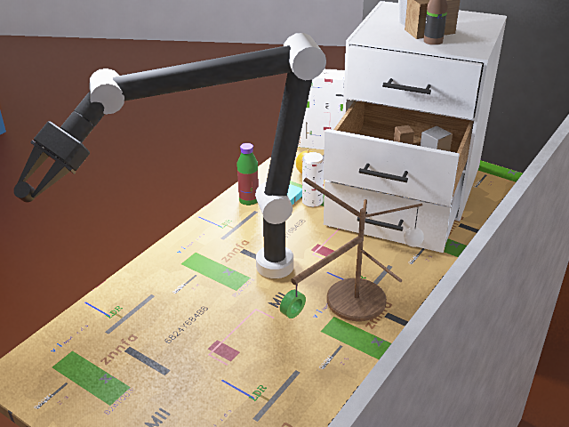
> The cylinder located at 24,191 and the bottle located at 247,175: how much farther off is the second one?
~0.4 m
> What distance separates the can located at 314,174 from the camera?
~1.7 m
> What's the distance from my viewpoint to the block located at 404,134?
~1.7 m
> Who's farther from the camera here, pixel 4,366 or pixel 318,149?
pixel 318,149
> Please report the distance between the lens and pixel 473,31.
~1.6 m
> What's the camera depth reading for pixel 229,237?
~1.7 m
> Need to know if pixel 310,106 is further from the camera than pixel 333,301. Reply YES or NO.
YES
